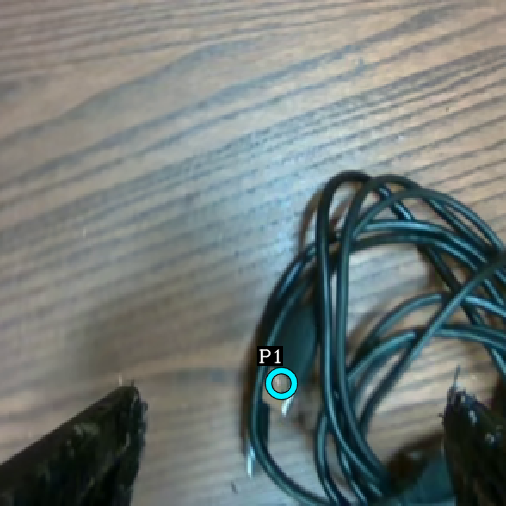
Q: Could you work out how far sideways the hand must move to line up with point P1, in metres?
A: It comes to 0.007 m left.
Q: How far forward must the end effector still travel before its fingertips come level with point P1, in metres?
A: Approx. 0.064 m.
